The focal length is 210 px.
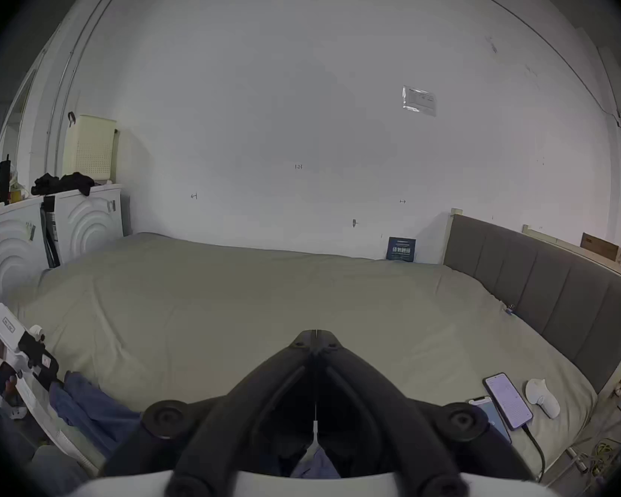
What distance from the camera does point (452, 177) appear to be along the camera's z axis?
1.069 metres

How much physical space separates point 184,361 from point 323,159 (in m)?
1.081

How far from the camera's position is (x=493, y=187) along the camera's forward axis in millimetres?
1059

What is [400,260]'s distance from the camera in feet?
3.794

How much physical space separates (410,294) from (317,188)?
0.724 metres

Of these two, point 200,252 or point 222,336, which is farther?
point 200,252

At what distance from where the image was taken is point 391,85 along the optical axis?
36.80 inches

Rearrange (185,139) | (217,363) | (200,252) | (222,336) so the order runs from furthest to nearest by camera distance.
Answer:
(185,139), (200,252), (222,336), (217,363)

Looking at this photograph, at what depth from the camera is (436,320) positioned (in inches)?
22.46

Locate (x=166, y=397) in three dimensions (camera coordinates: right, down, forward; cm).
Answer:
(-26.7, 27.5, 26.9)

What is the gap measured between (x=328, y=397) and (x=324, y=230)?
1134 mm

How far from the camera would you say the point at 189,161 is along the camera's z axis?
1110 mm

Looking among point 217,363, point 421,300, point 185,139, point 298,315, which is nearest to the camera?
point 217,363

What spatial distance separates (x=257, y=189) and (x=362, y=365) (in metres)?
1.182

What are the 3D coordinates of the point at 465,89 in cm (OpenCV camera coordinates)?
(101.8, -104.5, 88.0)

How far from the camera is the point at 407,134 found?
1018 mm

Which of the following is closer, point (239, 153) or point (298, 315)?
point (298, 315)

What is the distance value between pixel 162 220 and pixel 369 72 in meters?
1.613

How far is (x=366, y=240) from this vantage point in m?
1.205

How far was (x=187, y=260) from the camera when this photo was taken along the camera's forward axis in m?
0.872

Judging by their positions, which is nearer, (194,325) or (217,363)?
(217,363)

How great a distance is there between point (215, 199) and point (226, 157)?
0.840 ft

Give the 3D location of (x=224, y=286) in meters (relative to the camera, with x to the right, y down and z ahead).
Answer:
(-0.299, 0.134, 0.700)
